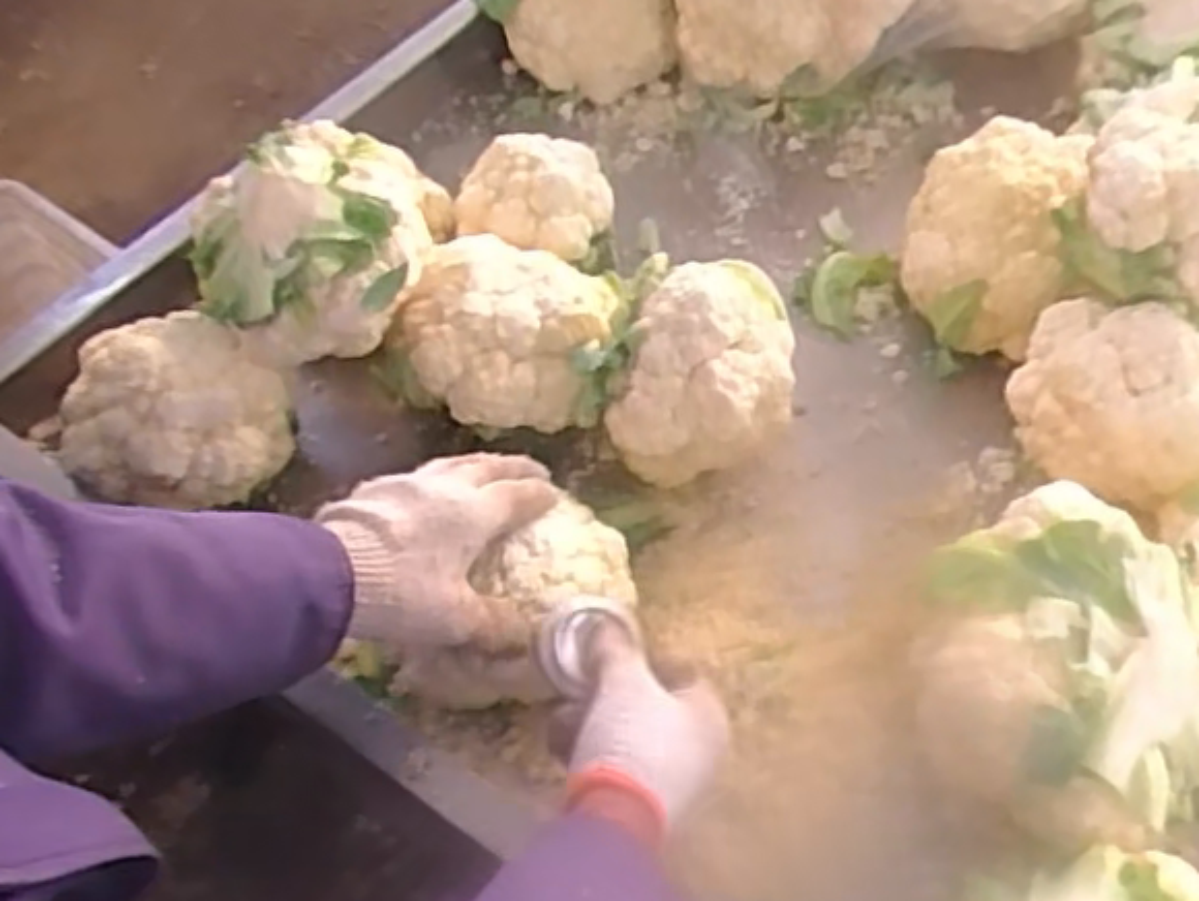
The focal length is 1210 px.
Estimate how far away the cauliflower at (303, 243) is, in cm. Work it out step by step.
Endpoints: (381, 141), (255, 346)
Physical size ≈ 16.3 cm
Apparent size = √((381 − 255)² + (346 − 141)²) = 241 px
Distance = focal length × physical size / apparent size = 1210 × 16.3 / 241 = 81.8 cm
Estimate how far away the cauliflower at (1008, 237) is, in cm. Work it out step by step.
Endpoints: (1014, 117), (961, 351)
Physical size ≈ 18.3 cm
Apparent size = √((1014 − 961)² + (351 − 117)²) = 240 px
Distance = focal length × physical size / apparent size = 1210 × 18.3 / 240 = 92.3 cm
